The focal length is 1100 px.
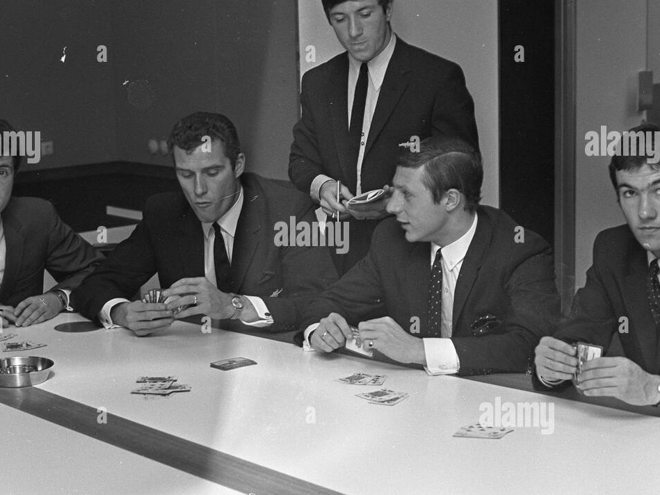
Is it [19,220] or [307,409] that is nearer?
[307,409]

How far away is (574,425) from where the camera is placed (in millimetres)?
2430

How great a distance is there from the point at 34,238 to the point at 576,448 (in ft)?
7.79

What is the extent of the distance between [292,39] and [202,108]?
2.33 feet

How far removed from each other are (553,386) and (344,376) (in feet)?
1.80

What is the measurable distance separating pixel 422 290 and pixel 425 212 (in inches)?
9.4

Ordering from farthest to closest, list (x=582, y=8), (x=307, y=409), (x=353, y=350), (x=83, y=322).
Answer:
(x=582, y=8) → (x=83, y=322) → (x=353, y=350) → (x=307, y=409)

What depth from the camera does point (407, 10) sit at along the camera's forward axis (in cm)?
491

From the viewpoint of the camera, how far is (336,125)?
4.26 meters

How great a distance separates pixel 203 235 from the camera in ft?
12.7

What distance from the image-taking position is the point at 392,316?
10.9ft

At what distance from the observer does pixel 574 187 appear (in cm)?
459

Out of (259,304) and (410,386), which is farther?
(259,304)

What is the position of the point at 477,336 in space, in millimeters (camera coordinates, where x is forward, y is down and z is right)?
(2960, 241, 397)

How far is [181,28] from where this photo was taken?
581 cm

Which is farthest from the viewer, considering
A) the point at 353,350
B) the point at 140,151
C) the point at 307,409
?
the point at 140,151

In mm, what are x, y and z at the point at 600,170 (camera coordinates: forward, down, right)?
(4546, -316, 1113)

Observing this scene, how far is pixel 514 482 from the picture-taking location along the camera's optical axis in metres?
2.12

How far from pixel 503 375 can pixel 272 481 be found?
34.8 inches

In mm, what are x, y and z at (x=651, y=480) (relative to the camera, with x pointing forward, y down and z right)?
(2104, 447, 615)

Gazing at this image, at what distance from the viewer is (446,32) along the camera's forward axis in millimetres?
4825

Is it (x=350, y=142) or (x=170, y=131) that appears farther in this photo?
(x=170, y=131)

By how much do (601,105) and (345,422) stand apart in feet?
8.06
